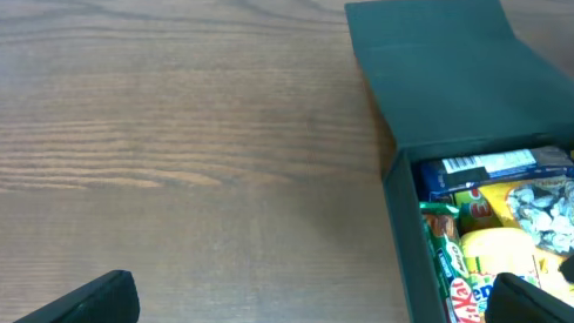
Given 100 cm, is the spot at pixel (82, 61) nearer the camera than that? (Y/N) Y.
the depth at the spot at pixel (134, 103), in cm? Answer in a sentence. The depth at the spot at pixel (134, 103) is 43.7 cm.
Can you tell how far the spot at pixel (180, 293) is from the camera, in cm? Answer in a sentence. Looking through the camera, the spot at pixel (180, 293) is about 35.6 cm away.
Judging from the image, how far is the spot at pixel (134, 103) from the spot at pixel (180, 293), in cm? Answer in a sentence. The vector from the spot at pixel (134, 103) to the spot at pixel (180, 293) has a length of 21.5 cm.
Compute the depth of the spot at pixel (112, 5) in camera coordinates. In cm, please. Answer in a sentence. Looking through the camera, the spot at pixel (112, 5) is about 49.7 cm away.
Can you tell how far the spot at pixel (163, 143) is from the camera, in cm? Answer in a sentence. The spot at pixel (163, 143) appears at a camera distance of 41.5 cm.
